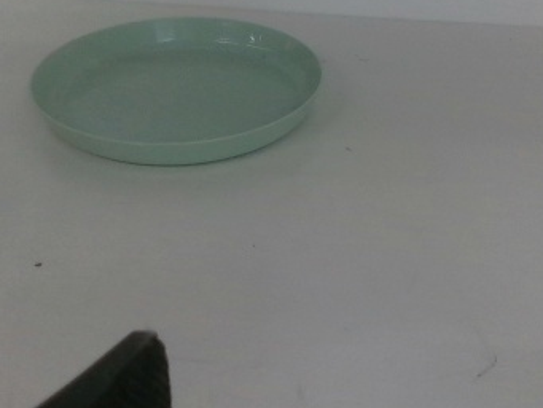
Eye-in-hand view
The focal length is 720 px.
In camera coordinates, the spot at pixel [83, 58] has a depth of 50.7 cm.
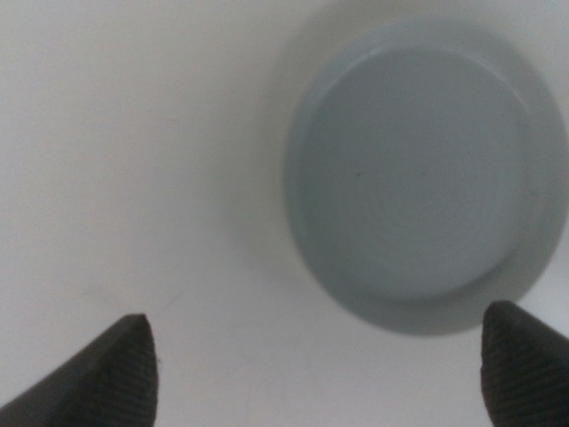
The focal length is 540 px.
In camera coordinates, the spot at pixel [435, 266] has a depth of 33.2 cm.
